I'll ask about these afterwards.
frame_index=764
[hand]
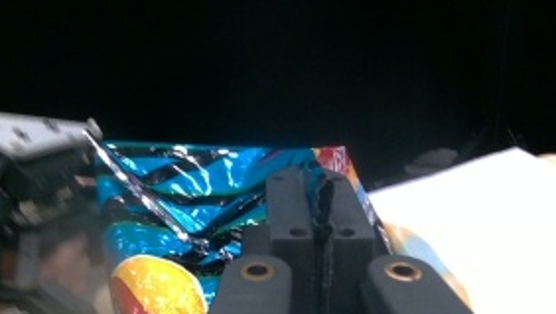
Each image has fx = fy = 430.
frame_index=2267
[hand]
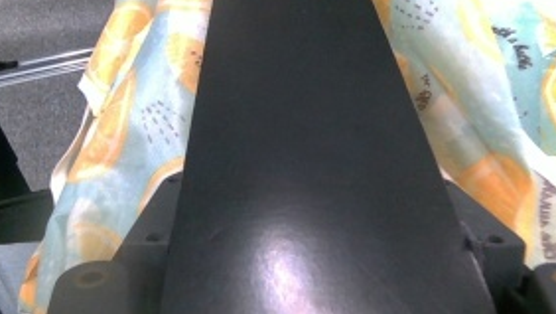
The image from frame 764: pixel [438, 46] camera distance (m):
1.42
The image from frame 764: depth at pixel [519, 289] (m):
0.34
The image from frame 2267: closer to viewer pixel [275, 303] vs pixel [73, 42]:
pixel [275, 303]
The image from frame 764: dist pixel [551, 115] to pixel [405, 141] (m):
0.43
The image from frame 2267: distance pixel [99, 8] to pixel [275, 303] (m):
1.59
